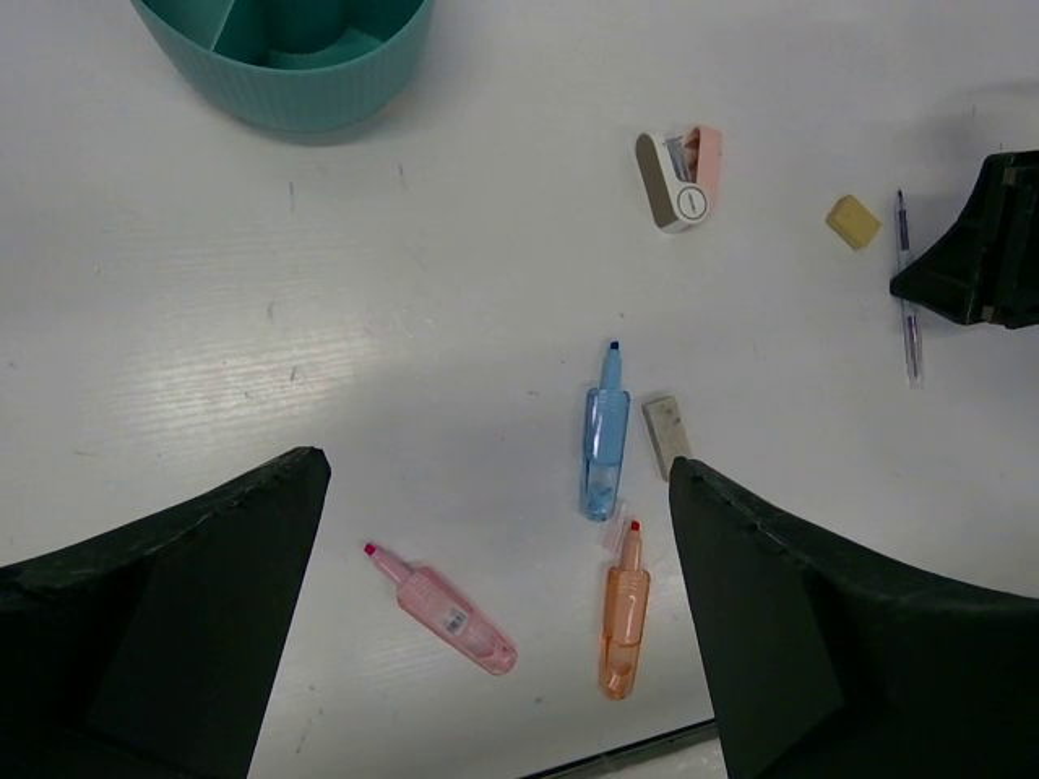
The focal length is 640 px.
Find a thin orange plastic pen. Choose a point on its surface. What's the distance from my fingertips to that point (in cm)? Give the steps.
Where the fingertips would meet: at (493, 466), depth ≈ 14.9 cm
Thin orange plastic pen: at (625, 583), depth ≈ 40.6 cm
Forward = object depth - fingertip depth = 40.6 - 14.9 = 25.7 cm
Right of the fingertips ≈ 7.4 cm
Down from the fingertips ≈ 10.3 cm
Straight-line distance = √(forward² + right² + down²) = √(25.7² + 7.4² + 10.3²) = 28.7 cm
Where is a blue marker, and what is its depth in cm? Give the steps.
Pixel: (607, 404)
Opposite edges: (598, 520), (613, 342)
Span in pixels = √((613 - 598)² + (520 - 342)²) = 179 px
True span ≈ 11.3 cm
Distance = focal length · true span / span in pixels = 640 · 11.3 / 179 = 40.4 cm
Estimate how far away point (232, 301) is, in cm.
35.8
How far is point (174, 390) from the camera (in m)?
0.35
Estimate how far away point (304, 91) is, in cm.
29.5
